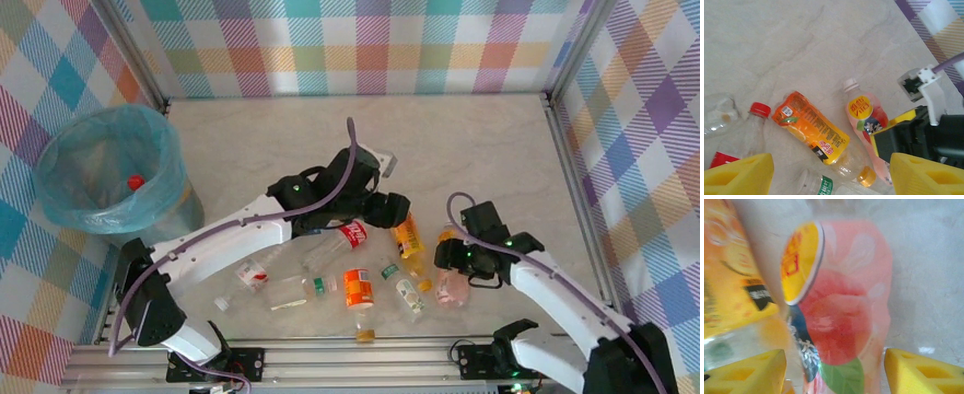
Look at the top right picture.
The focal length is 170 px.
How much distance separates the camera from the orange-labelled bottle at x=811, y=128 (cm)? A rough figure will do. 25 centimeters.
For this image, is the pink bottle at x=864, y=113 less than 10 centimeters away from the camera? No.
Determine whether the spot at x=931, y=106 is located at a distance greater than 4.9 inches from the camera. Yes.
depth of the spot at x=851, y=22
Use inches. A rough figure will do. 17 inches.
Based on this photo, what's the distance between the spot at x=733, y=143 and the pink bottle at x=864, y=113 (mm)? 206 millimeters.
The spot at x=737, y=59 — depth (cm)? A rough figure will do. 30 centimeters.
